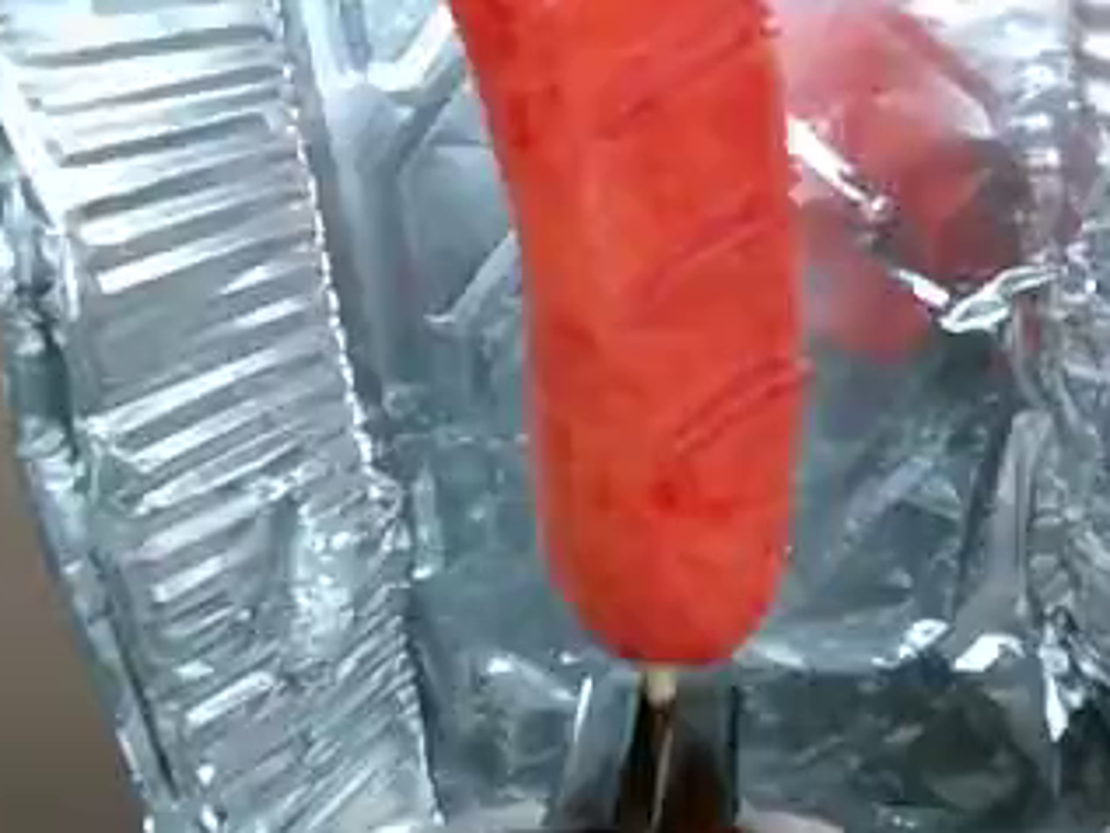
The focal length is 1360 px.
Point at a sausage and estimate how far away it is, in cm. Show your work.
Position in the image: (614, 155)
Edges: (502, 176), (787, 115)
Span in pixels = √((787 - 502)² + (176 - 115)²) = 291 px
Actual span ≈ 2.4 cm
Distance from the camera = focal length · actual span / span in pixels = 1360 · 2.4 / 291 = 11.2 cm
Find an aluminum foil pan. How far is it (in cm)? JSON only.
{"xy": [173, 190], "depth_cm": 17.5}
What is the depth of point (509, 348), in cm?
19.7
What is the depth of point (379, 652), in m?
0.20
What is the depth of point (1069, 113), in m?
0.17
